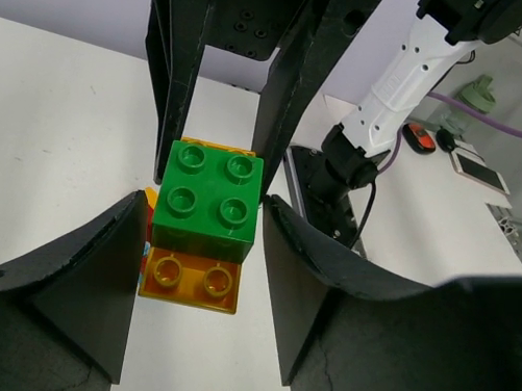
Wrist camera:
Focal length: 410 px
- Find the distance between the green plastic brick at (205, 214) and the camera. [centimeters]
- Around 12.4 centimeters.
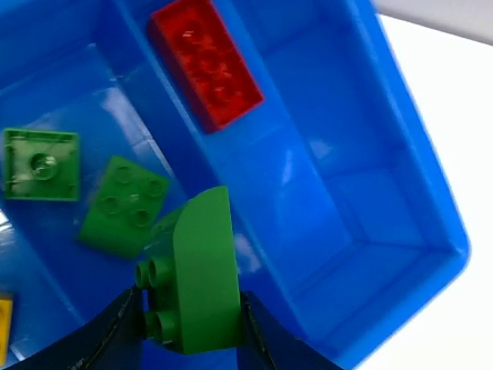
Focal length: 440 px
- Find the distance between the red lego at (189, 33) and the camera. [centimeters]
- Around 21.8 centimeters.
